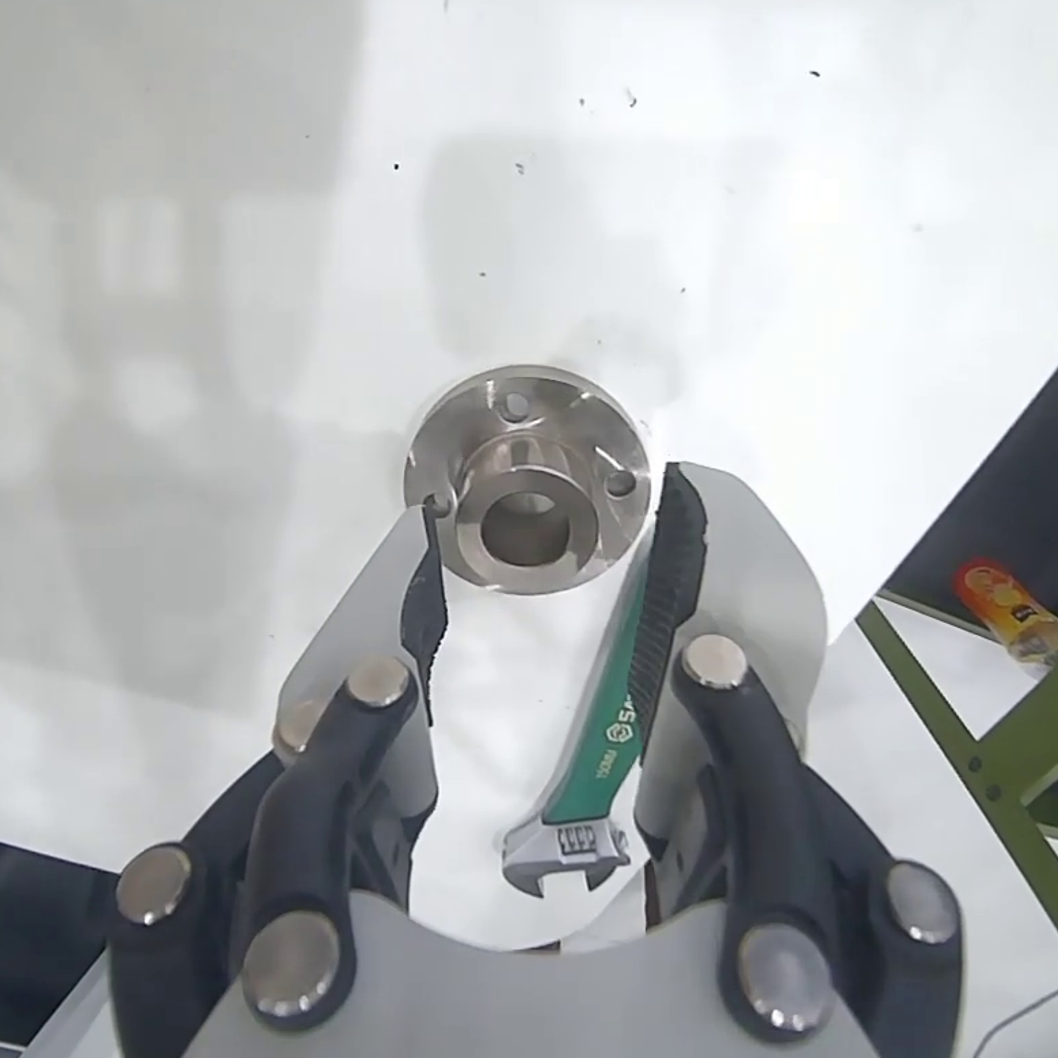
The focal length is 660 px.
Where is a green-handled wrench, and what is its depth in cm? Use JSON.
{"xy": [569, 833], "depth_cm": 20.8}
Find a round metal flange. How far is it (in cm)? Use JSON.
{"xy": [532, 465], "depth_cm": 12.7}
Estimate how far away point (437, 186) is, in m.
0.121
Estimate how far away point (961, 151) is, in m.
0.116
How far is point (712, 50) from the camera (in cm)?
10.9
